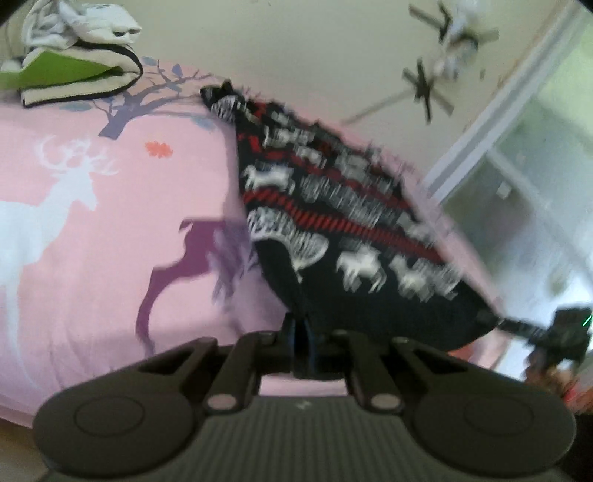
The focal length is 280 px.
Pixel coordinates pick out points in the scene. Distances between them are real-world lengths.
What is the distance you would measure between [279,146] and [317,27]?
37.0cm

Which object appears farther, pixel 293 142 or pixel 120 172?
pixel 293 142

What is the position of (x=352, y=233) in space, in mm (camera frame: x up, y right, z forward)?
(25, 55, 308)

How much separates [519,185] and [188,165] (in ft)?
2.744

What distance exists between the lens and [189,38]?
1.316 feet

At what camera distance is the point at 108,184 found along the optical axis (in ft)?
0.568

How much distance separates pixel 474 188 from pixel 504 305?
369mm

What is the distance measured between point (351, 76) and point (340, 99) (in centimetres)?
6.9

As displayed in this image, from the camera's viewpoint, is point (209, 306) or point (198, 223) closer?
point (209, 306)

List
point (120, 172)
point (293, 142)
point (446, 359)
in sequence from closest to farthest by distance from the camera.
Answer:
point (446, 359) → point (120, 172) → point (293, 142)

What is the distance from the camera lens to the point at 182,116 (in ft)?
0.990

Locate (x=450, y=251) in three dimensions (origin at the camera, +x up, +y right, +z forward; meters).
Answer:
(0.010, 0.311, 0.530)

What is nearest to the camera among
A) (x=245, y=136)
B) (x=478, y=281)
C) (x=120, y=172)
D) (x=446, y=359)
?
(x=446, y=359)

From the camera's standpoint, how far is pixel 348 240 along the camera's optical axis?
294mm

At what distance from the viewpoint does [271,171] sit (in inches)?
11.38

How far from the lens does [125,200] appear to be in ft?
0.578

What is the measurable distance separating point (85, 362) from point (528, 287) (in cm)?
87.1

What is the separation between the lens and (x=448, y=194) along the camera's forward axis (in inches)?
31.48

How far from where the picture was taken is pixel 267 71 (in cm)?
51.4

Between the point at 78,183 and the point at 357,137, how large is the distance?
0.682m

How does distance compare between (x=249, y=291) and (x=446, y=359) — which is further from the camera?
(x=249, y=291)

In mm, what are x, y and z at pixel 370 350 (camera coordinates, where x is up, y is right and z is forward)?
(-32, 22, 87)

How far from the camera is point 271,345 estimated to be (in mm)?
97
